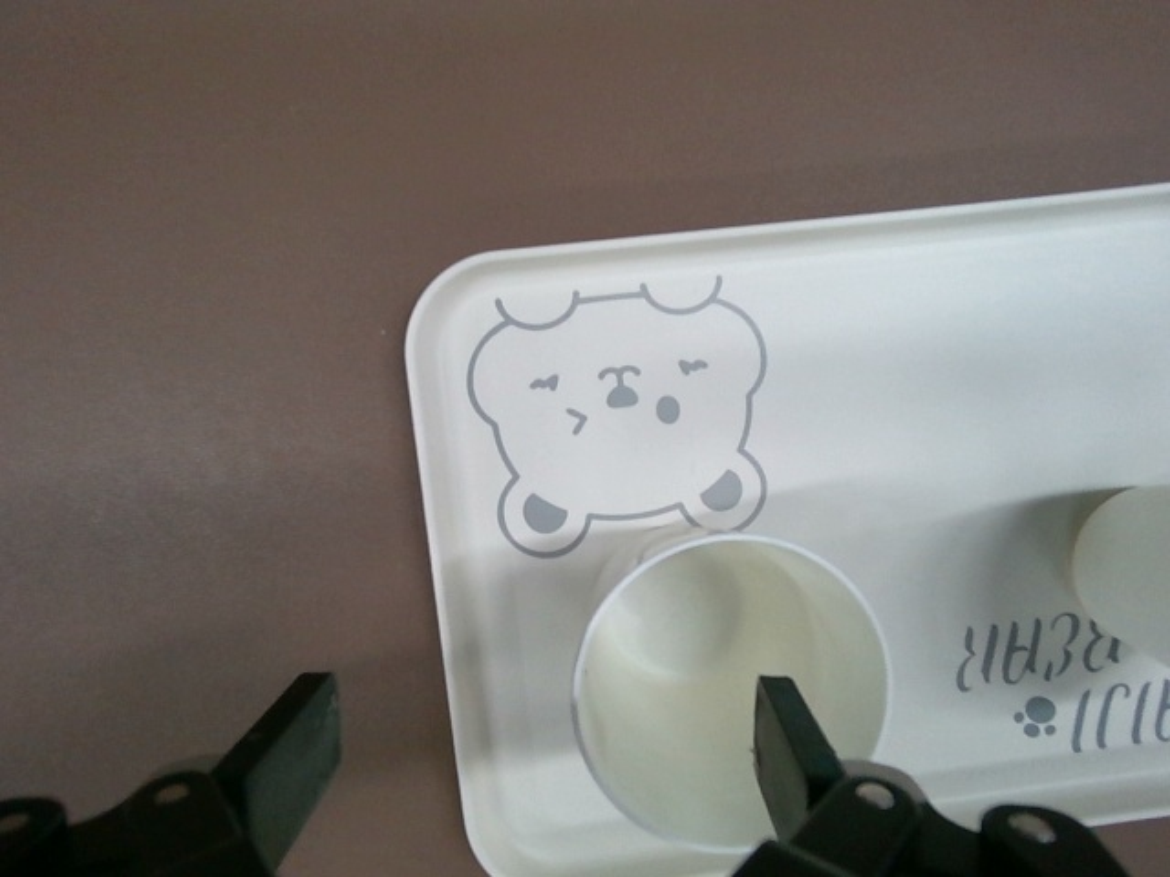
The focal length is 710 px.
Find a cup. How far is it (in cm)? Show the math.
Location: (1123, 539)
Edges: (1120, 494), (1120, 638)
Apparent span = 638 - 494 = 144 px
True span ≈ 4.9 cm
Depth = focal length · true span / apparent span = 710 · 4.9 / 144 = 24.2 cm
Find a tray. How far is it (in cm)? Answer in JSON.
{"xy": [911, 393], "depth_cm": 25.0}
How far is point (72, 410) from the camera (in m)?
0.239
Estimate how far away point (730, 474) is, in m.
0.248
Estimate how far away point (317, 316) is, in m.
0.242
